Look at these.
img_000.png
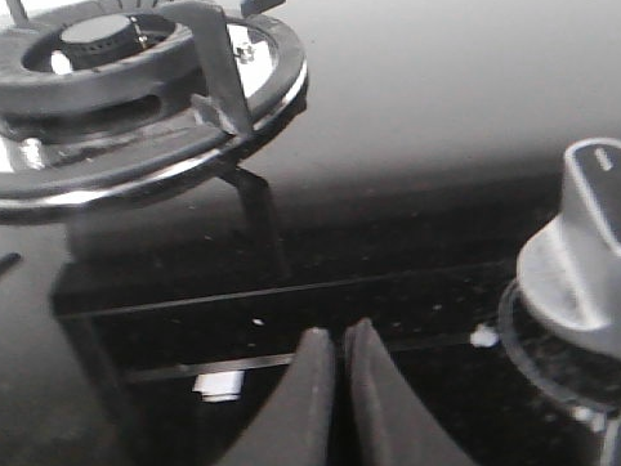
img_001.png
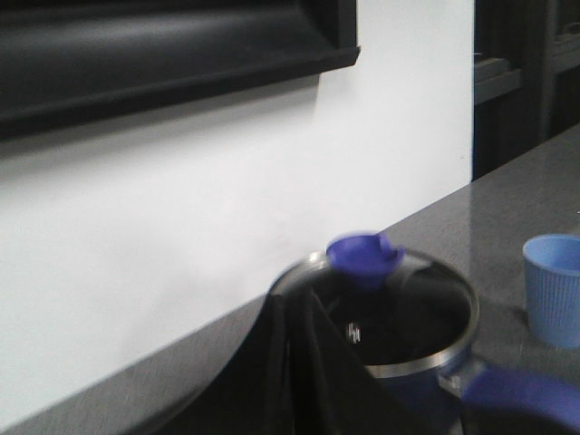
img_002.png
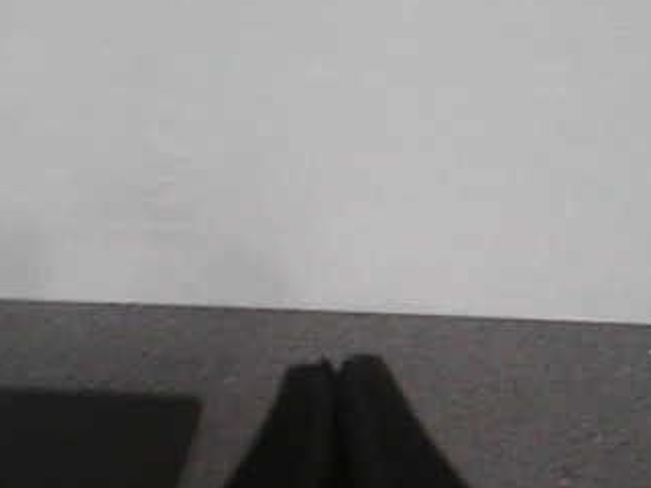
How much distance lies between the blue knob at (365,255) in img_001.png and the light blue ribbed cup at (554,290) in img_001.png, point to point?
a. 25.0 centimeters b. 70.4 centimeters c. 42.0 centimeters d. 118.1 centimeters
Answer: a.
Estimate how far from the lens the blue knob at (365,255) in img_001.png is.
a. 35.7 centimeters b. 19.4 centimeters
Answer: a.
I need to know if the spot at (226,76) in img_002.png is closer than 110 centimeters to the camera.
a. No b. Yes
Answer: b.
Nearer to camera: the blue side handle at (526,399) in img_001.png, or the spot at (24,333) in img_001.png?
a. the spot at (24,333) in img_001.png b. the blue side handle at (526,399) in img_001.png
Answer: b.
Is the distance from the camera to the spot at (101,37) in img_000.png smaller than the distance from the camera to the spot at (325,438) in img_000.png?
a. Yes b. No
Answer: b.
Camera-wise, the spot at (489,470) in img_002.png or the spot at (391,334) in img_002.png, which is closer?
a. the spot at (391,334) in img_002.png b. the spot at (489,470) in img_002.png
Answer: b.
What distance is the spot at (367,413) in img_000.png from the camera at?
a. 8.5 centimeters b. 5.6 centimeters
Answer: a.
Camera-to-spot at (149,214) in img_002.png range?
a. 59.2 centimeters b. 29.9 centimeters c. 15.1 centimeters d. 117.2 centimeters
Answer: a.
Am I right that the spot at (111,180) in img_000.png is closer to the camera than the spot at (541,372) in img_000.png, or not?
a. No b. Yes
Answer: a.
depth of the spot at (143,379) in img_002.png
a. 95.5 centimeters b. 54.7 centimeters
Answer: b.
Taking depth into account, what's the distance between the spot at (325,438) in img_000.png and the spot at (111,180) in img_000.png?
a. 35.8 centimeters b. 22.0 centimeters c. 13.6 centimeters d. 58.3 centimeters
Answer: b.
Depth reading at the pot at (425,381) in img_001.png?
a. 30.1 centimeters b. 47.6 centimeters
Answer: a.
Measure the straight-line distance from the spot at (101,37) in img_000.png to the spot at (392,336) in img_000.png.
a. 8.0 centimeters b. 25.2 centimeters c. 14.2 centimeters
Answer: b.
